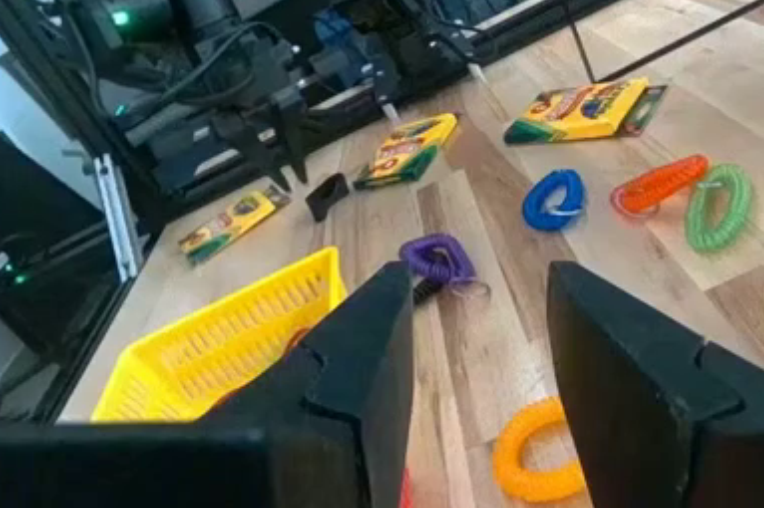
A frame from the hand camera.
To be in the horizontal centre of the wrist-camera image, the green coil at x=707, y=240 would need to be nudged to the left.
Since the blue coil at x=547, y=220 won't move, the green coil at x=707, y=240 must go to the left in the image to meet it.
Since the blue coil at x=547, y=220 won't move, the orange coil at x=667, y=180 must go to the left in the image to meet it.
